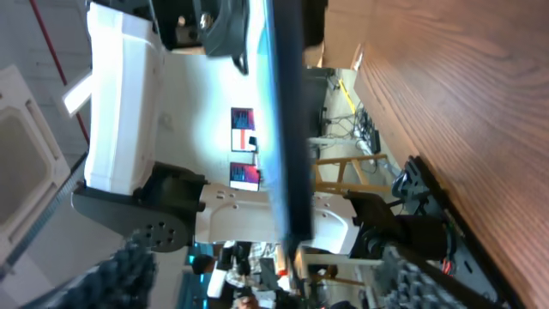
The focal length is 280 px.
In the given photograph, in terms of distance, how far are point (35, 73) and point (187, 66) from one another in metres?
1.59

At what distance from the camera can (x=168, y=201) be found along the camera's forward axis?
31.3 cm

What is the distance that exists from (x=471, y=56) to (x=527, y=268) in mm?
272

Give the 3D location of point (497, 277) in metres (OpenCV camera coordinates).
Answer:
(0.262, 0.144, 0.320)

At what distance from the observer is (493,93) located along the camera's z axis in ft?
1.13

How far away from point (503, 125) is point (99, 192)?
467mm

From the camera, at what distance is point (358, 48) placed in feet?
2.49

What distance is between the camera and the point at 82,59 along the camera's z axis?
3.07 metres

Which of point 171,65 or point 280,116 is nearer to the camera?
point 280,116

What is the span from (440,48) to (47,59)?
149.95 inches

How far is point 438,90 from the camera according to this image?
1.466ft

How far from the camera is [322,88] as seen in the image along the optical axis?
369.9 centimetres

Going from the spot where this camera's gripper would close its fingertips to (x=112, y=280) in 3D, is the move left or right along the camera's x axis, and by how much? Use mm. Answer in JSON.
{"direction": "left", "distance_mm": 40}

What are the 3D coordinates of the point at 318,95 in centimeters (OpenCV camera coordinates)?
(62.3, -77.0, 374.0)

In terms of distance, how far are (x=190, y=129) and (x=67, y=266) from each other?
2124mm

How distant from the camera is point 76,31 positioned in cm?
293.6

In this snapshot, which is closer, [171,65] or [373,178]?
[373,178]

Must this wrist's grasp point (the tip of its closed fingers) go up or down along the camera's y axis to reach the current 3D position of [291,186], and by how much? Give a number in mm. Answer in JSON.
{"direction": "up", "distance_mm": 26}

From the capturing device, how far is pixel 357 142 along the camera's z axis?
9.145 feet

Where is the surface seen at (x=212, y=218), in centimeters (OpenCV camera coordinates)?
(-6.9, 7.5, 32.2)

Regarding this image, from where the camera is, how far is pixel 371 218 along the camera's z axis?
0.35m

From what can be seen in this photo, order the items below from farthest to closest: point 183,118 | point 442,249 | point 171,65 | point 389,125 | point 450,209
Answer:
point 183,118, point 171,65, point 389,125, point 450,209, point 442,249

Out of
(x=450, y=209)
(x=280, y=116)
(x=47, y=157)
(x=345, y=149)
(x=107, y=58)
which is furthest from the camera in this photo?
(x=345, y=149)

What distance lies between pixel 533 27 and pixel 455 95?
4.81 inches

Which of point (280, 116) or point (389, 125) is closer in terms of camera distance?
point (280, 116)

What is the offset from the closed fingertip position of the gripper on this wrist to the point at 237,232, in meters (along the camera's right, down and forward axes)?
(-0.042, 0.060, 0.241)

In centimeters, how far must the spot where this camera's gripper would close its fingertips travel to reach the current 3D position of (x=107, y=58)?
23.6
